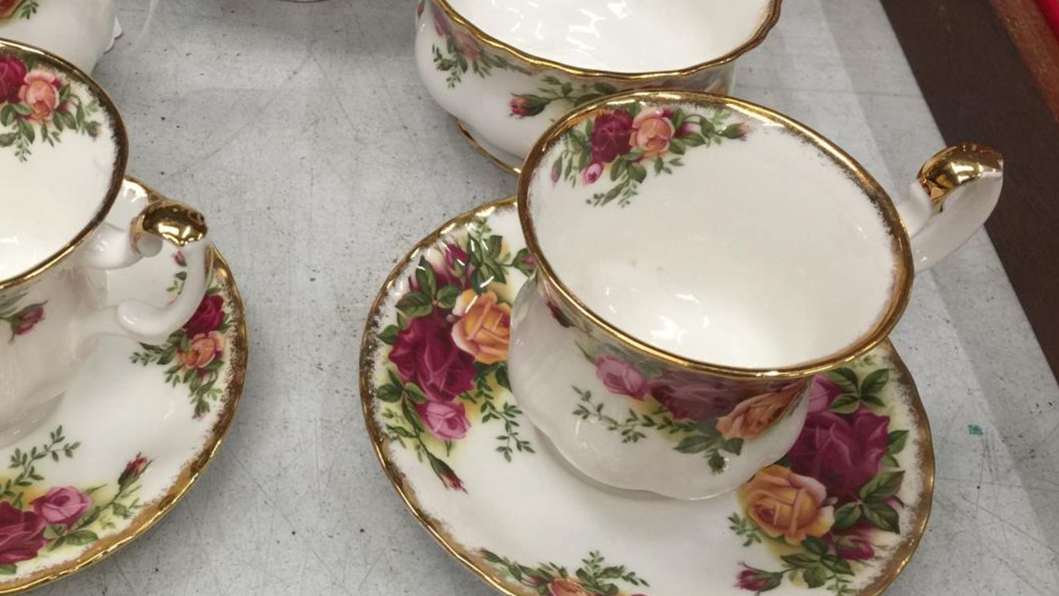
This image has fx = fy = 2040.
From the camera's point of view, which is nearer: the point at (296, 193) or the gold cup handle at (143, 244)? The gold cup handle at (143, 244) is nearer.
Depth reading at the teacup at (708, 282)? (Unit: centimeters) About 50.4 cm from the camera.
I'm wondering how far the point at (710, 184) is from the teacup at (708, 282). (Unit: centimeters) Approximately 2.8 cm.
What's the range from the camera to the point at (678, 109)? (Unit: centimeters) That's 47.6 cm.
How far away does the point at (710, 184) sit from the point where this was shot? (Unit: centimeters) Depth: 49.0 cm.
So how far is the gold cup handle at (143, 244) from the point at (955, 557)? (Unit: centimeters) 20.6 cm or so.
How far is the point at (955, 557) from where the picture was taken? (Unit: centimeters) 48.1 cm or so.
